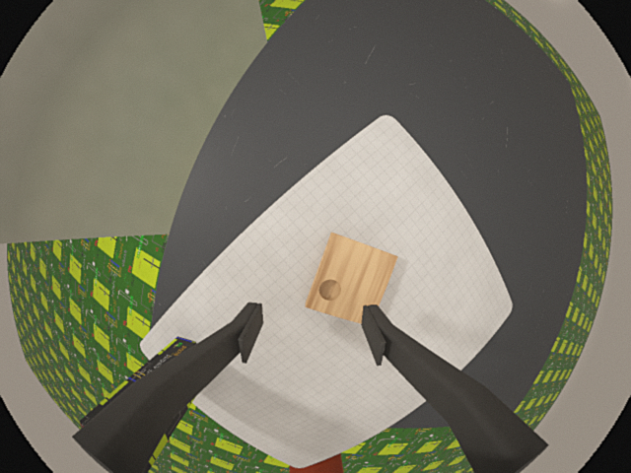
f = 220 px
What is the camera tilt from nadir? 3 degrees
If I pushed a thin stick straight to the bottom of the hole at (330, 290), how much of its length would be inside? 0.007 meters
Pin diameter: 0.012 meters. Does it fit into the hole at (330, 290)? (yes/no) yes
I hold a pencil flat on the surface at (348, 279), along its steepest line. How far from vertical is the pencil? 90 degrees
